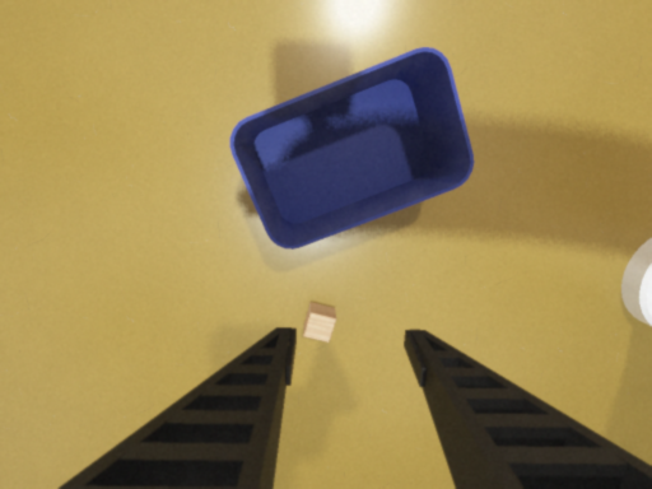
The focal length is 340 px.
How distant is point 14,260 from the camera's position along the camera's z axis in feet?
0.879

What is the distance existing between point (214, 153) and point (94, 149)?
86 millimetres

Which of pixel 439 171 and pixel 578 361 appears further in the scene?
pixel 578 361

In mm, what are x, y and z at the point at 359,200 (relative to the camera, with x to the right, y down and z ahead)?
(26, -34, 264)

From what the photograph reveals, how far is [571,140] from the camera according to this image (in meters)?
0.263

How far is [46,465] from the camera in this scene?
316 millimetres

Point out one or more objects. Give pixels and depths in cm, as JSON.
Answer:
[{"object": "block", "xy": [320, 322], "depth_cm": 26.9}, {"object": "bin", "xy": [355, 149], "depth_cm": 25.5}]

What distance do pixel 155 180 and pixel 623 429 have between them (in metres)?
0.480

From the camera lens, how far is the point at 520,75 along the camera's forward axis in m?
0.250

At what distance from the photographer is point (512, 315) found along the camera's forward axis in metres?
0.298

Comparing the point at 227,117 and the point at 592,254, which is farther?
the point at 592,254

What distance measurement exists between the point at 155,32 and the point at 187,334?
0.742ft

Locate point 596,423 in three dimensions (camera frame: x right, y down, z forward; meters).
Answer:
(0.260, 0.172, 0.331)

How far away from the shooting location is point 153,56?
0.237 metres

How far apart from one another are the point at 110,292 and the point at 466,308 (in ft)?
0.968

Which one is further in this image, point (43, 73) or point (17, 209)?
point (17, 209)

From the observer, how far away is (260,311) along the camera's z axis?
287 mm

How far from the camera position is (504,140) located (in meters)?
0.261
